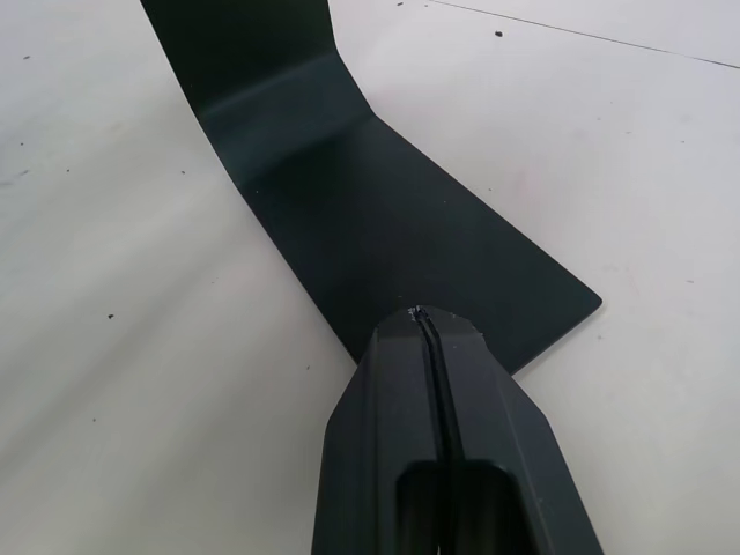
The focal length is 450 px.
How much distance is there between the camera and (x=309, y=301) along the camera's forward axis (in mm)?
114

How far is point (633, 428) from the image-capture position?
9.1 cm

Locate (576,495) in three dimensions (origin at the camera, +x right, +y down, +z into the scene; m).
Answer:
(0.027, 0.029, 0.059)

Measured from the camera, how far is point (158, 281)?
0.123 meters

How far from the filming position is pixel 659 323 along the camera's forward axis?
4.06 inches

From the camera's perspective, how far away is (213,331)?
0.368ft

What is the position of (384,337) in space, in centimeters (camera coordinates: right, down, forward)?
(0.3, 1.0, 7.7)

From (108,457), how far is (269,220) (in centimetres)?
7.0

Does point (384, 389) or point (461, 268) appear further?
point (461, 268)

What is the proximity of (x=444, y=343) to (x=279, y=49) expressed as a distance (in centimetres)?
10.9

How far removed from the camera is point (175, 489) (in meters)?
0.090

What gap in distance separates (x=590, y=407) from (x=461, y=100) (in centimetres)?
10.8

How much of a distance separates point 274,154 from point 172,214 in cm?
3.6

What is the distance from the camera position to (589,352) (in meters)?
0.101

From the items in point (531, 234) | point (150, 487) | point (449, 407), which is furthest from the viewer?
point (531, 234)

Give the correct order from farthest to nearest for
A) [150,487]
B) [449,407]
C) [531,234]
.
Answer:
[531,234]
[150,487]
[449,407]

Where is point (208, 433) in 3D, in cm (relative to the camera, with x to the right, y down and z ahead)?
(-3.4, 3.4, 9.6)

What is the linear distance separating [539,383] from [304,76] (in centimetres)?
11.5

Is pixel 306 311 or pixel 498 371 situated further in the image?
pixel 306 311

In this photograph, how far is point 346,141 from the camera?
147 millimetres

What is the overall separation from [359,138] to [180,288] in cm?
7.2

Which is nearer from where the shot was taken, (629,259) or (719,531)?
(719,531)

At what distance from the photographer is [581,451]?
0.291 ft
